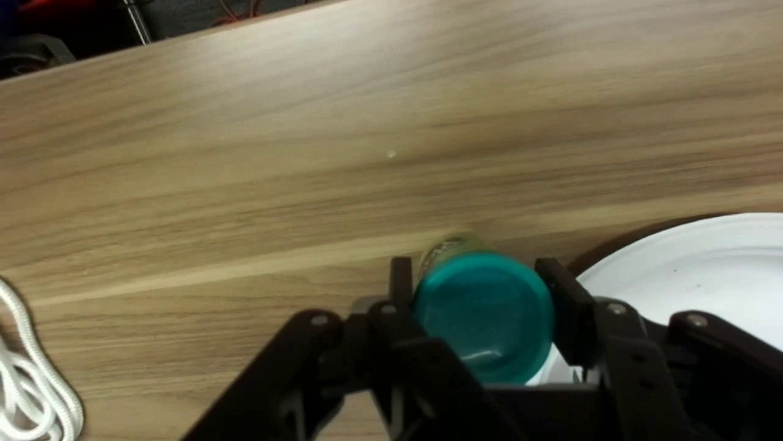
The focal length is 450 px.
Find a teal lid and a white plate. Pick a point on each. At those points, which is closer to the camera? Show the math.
Teal lid: pixel (482, 304), depth ≈ 15.3 cm
White plate: pixel (705, 267), depth ≈ 22.7 cm
Comparison: 15.3 < 22.7
Closer to the camera: teal lid
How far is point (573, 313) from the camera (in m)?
0.134
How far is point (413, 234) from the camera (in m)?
0.242
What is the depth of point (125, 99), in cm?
23.4
